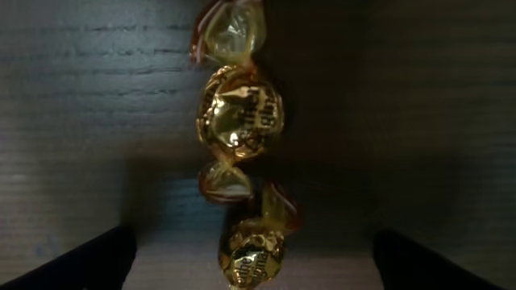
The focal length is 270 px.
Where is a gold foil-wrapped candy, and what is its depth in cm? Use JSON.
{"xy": [230, 32], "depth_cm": 6.4}
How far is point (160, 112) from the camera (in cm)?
7.6
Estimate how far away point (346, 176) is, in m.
0.087
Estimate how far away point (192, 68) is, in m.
0.072
